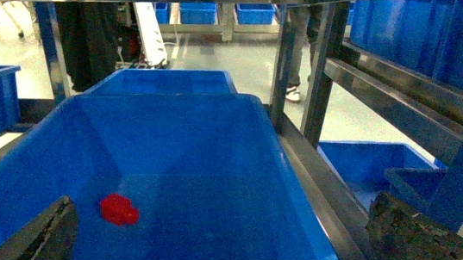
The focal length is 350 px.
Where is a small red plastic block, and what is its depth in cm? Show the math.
Position in the image: (116, 210)
Endpoints: (101, 209), (137, 209)
Size in pixels = 137 − 101 = 36 px
Real size ≈ 5.6 cm
Distance = focal length × real size ÷ size in pixels = 350 × 5.6 ÷ 36 = 54.4 cm
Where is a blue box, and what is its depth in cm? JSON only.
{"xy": [228, 249], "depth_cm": 49.5}
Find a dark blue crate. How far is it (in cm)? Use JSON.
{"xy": [127, 81], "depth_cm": 104.9}
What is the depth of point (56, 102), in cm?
106.7
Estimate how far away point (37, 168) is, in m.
0.458
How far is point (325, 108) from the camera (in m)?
1.004
